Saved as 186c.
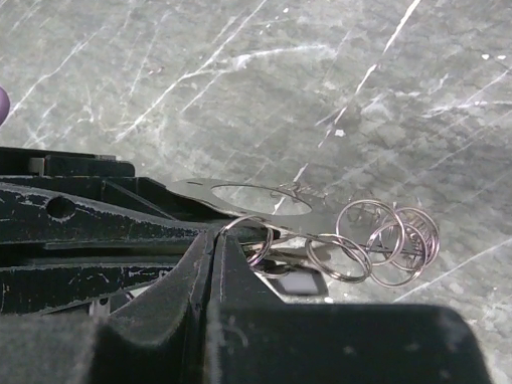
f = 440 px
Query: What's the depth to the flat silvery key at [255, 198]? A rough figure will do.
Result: 0.40 metres
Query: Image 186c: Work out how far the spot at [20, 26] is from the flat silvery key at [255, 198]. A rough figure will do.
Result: 0.41 metres
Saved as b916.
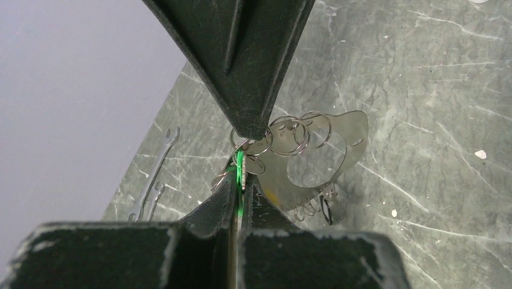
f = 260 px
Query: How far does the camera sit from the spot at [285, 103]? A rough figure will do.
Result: 0.45 metres
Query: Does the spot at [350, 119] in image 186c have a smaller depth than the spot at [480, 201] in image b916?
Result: no
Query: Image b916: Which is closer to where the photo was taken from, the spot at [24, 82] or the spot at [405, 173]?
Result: the spot at [405, 173]
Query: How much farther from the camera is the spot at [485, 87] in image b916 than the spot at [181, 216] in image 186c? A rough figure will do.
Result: 0.10 metres
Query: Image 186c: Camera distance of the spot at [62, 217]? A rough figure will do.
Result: 0.15 metres
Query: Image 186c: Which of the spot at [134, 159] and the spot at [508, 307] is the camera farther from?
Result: the spot at [134, 159]
